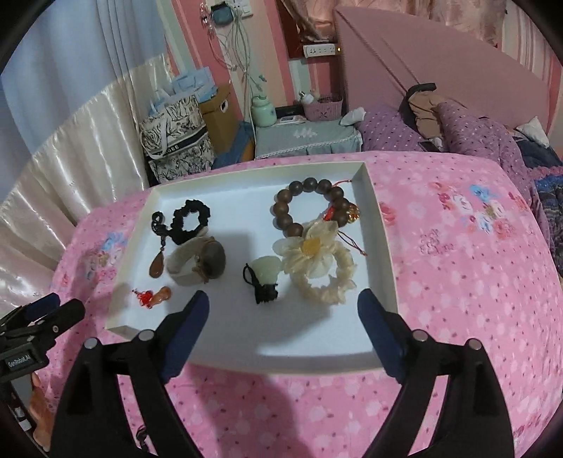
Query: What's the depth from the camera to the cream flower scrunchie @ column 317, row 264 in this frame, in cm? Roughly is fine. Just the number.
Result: 20
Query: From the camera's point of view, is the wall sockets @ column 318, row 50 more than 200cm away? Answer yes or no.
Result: no
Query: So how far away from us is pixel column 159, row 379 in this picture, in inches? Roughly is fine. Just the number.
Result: 2
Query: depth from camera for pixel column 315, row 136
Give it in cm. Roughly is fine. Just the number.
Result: 86
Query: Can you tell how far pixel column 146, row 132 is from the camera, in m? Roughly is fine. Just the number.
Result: 0.61
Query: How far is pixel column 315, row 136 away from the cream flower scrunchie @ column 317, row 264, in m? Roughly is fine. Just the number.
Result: 0.80
